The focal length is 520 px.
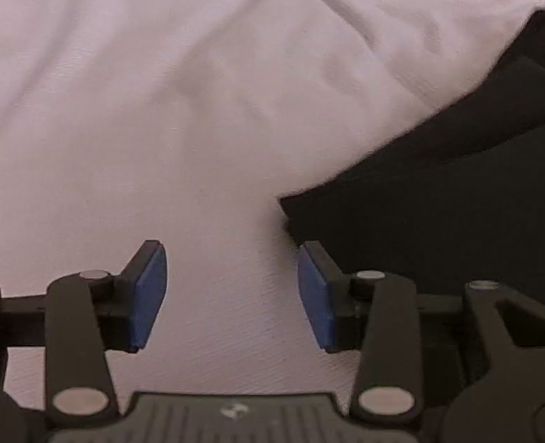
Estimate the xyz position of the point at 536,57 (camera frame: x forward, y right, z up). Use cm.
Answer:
(30.6, 17.9, 10.2)

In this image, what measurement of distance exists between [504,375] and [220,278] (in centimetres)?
15.3

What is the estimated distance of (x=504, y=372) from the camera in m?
0.069

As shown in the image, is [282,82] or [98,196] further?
[282,82]

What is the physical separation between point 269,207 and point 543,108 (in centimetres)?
16.3

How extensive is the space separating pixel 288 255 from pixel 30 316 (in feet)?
0.460

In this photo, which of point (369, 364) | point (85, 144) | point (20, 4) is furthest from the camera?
point (20, 4)

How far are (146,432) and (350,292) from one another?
0.059 metres

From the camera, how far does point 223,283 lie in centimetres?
21.0

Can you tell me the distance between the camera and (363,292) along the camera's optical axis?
0.347 ft

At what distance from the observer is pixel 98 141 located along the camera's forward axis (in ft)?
0.821

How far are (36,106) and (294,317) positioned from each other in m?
0.176

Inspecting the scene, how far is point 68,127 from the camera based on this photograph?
254mm

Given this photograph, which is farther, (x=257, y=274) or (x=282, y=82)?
(x=282, y=82)

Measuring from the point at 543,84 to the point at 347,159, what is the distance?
0.132 metres

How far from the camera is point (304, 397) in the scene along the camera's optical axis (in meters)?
0.067

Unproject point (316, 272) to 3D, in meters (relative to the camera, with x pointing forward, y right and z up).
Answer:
(0.120, 0.010, -0.012)

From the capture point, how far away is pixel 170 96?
0.276 meters

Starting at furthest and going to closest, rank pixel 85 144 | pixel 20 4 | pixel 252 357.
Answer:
1. pixel 20 4
2. pixel 85 144
3. pixel 252 357

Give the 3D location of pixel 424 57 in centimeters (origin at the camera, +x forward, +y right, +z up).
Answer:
(33.0, 10.4, 10.7)

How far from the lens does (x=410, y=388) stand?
0.069 metres

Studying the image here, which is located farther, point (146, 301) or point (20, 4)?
point (20, 4)

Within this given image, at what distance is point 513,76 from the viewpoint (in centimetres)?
28.1
